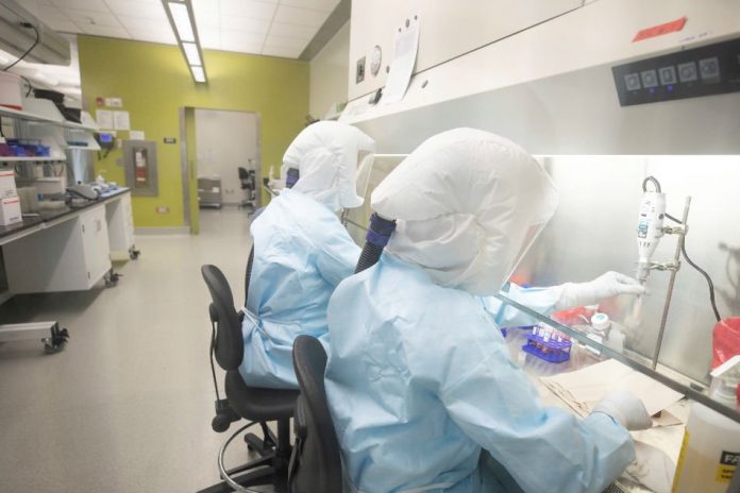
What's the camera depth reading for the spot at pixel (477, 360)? That's 89.0 cm.
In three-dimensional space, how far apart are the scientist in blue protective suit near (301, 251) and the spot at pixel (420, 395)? Approximately 73.5 cm.
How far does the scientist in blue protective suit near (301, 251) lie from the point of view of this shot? 153.8 cm or so.
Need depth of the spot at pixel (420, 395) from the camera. Maybe 93.0 cm.
